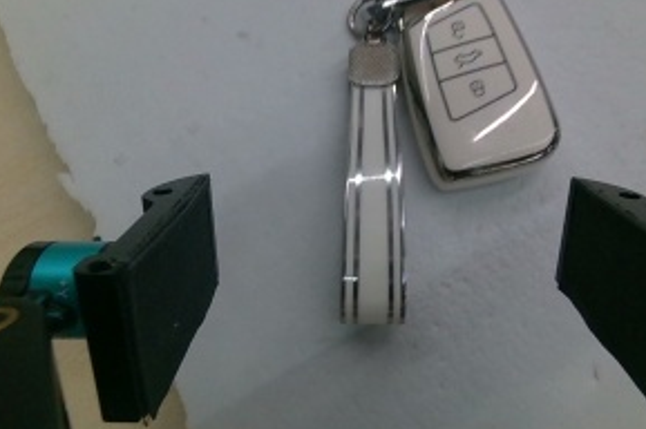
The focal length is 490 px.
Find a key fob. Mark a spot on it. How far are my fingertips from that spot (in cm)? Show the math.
Where the fingertips would meet: at (381, 213), depth ~ 11.4 cm
Key fob: at (479, 101), depth ~ 15.0 cm
Forward = object depth - fingertip depth = 15.0 - 11.4 = 3.6 cm
Right of the fingertips ~ 3.3 cm
Down from the fingertips ~ -3.2 cm
Total distance = sqrt(forward**2 + right**2 + down**2) = sqrt(3.6**2 + 3.3**2 + (-3.2)**2) = 5.8 cm
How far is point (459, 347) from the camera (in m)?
0.142
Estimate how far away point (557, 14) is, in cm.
17.5
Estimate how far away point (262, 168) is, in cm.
16.2
